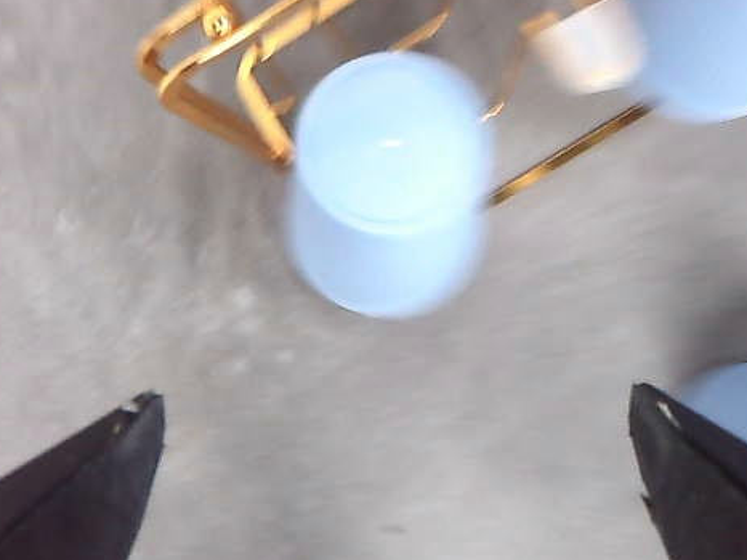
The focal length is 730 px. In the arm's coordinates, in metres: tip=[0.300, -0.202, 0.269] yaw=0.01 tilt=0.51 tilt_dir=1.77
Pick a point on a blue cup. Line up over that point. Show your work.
Blue cup: at (391, 137)
Spot straight below the gripper: (451, 364)
Error right in the picture ≈ -0.012 m
Error up in the picture ≈ 0.074 m
Picture right, in the arm's axes = (cos(yaw), sin(yaw)) = (cos(0.01), sin(0.01)) = (1.000, 0.010)
Picture up, in the arm's axes = (-sin(yaw), cos(yaw)) = (-0.010, 1.000)
Move = error right · picture right + error up · picture up = -0.012 · (1.000, 0.010) + 0.074 · (-0.010, 1.000) = (-0.013, 0.074) m
New position = tip + move = (0.300, -0.202) + (-0.013, 0.074) = (0.287, -0.128) m
Length of the move = √((-0.013)² + 0.074²) = 0.075 m
Already lined up (within 0.02 m)? 0.075 ≥ 0.02, so no
